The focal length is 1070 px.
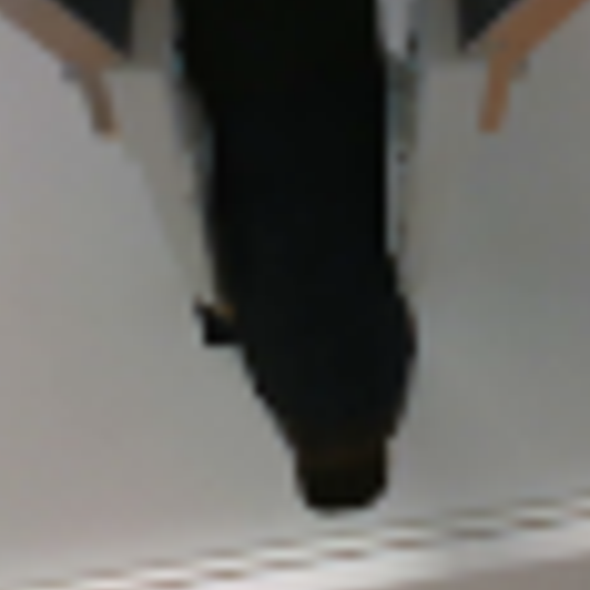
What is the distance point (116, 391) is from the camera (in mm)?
328

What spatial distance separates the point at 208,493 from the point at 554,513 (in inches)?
5.27

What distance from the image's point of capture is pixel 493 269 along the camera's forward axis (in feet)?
1.09

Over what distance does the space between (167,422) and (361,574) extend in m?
0.10

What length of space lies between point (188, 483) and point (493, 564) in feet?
0.40

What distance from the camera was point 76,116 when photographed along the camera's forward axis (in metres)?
0.28

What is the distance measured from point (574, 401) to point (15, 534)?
7.65 inches

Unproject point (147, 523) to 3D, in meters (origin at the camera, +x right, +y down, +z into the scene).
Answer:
(-0.049, 0.077, 0.366)

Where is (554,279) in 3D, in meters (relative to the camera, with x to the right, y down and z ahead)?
(0.083, -0.005, 0.341)

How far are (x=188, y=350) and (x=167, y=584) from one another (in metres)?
0.10

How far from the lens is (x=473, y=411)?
14.47 inches

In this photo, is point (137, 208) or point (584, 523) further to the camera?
point (584, 523)

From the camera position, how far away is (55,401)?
12.92 inches

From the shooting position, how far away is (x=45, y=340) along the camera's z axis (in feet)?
1.03

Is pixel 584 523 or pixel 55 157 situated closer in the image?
pixel 55 157

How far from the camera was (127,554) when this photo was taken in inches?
14.70

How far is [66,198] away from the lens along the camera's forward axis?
11.43 inches

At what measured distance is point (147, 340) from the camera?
31.8 centimetres

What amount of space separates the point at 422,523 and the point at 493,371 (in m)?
0.07

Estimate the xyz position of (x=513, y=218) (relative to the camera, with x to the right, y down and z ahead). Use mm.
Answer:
(67, -23, 323)
